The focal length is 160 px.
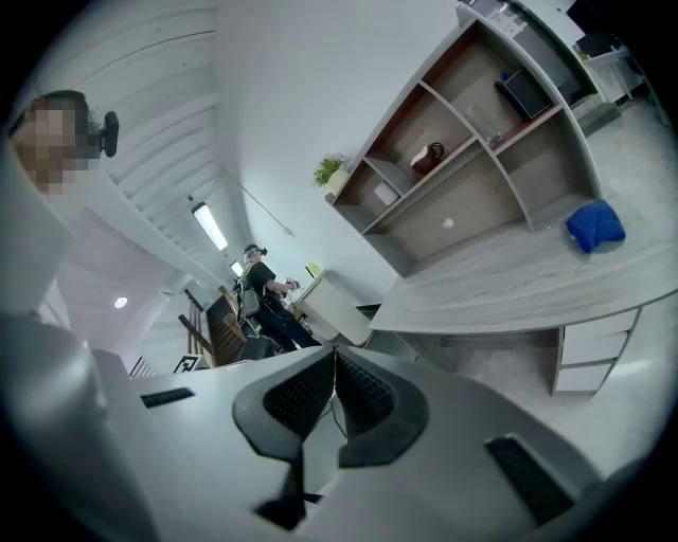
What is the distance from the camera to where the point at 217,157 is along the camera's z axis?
142.0 cm

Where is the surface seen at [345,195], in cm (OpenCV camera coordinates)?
(3.5, -39.4, 80.1)

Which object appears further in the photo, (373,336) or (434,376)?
(373,336)

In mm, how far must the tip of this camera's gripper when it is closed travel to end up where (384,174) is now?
600

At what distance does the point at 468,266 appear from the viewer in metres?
0.49

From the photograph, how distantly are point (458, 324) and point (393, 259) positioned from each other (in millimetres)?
510

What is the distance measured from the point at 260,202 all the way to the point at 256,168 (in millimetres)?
498

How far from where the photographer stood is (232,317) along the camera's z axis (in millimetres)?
1992

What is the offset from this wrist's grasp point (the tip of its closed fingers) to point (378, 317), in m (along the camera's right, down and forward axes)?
(0.199, 0.177, 0.640)

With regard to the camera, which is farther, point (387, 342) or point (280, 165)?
point (387, 342)

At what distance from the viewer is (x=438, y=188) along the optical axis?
1.793 feet

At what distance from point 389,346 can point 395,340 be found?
7.0 cm

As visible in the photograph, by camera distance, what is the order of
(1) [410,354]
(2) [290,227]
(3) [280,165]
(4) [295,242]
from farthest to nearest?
(4) [295,242] → (2) [290,227] → (3) [280,165] → (1) [410,354]

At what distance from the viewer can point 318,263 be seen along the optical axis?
6.035 ft

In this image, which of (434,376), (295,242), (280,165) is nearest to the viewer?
(434,376)

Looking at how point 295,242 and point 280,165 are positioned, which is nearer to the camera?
point 280,165

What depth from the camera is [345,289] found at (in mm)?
1899

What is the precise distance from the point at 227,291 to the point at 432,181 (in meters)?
4.79

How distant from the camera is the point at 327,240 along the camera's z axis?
1.38 m

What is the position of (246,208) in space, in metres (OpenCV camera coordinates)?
(-1.355, -0.901, 2.064)

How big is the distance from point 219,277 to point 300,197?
387.9 centimetres

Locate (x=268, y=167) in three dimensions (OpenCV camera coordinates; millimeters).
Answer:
(-583, -843, 1130)

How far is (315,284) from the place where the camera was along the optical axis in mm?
1392

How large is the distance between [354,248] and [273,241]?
1.56 meters

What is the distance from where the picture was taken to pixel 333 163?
0.66 meters

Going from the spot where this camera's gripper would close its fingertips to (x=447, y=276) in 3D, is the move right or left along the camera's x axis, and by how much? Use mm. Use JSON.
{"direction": "right", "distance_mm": 430}

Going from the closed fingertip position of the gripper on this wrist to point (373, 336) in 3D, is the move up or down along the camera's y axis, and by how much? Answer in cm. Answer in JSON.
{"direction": "down", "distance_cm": 56.6}
